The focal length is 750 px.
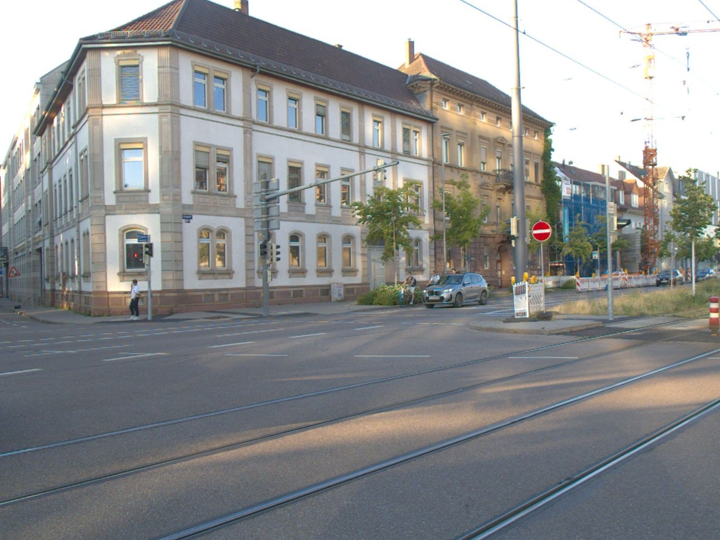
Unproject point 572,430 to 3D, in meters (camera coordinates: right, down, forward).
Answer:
(2.00, 1.45, 7.02)

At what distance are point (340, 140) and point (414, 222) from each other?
6873 mm

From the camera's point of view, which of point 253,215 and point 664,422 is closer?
point 664,422

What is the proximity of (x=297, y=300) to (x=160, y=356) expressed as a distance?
84.7 feet

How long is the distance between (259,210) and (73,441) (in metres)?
27.8

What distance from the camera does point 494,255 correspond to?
61.4 m

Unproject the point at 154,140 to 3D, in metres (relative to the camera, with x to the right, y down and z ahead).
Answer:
(-9.53, -5.74, 34.92)

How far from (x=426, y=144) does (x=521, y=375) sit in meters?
43.7

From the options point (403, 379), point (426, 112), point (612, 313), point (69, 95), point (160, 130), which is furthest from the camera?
point (426, 112)

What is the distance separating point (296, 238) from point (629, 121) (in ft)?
77.1

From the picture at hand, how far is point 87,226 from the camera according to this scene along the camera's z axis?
37482 millimetres

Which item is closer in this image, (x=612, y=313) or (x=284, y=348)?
(x=284, y=348)

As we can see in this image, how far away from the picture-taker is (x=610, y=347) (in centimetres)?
1441

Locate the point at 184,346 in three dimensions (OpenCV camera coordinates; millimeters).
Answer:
(-4326, 1793, 18517)

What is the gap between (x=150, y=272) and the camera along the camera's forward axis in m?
32.5

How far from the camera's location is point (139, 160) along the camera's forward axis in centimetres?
3531

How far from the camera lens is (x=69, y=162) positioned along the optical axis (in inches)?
1733

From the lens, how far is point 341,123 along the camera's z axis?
149 ft

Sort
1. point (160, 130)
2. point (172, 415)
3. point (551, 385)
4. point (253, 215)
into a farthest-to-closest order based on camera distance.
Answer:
point (253, 215)
point (160, 130)
point (551, 385)
point (172, 415)

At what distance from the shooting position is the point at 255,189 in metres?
34.9

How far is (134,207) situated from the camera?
34969 millimetres

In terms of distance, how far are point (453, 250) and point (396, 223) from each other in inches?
562
